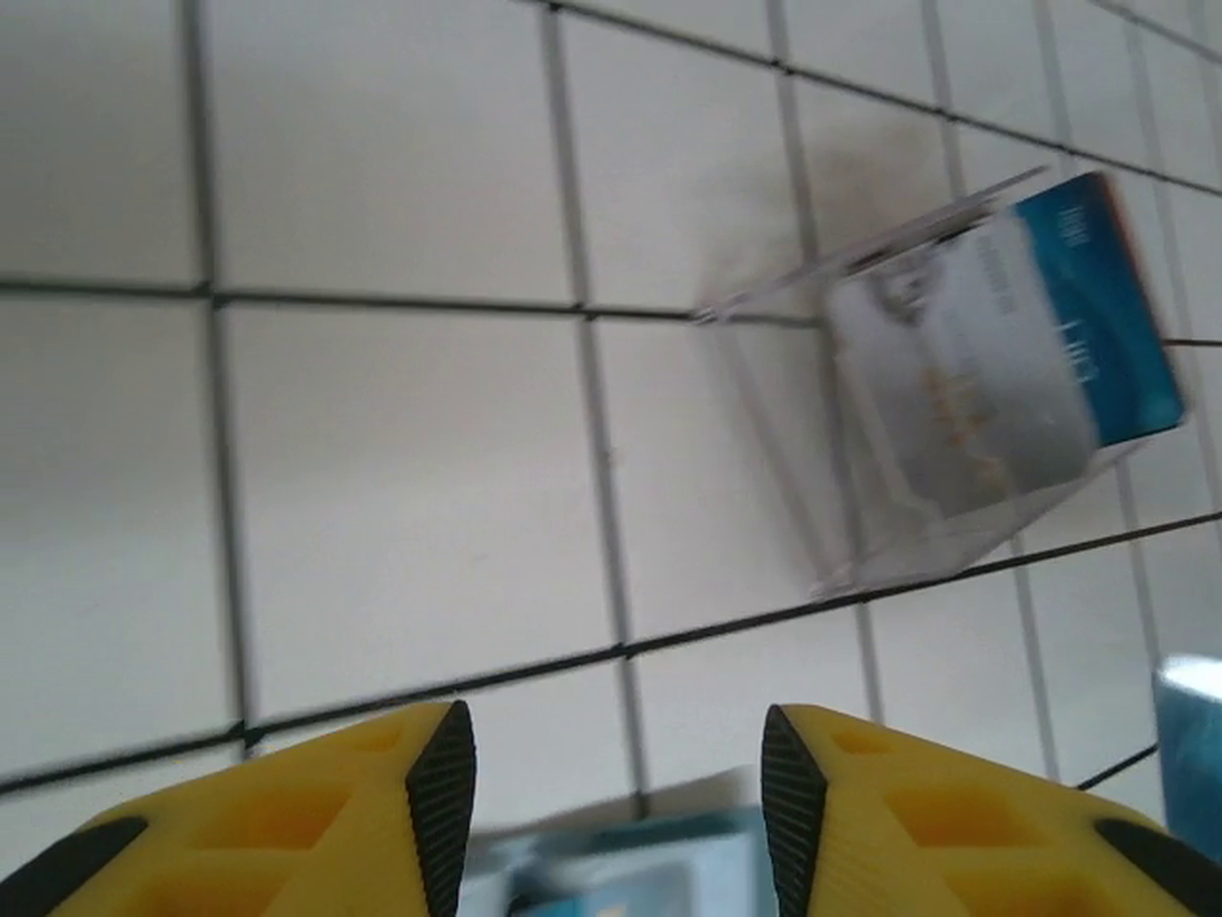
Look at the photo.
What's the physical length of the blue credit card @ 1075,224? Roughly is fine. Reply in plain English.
That's around 9 centimeters.
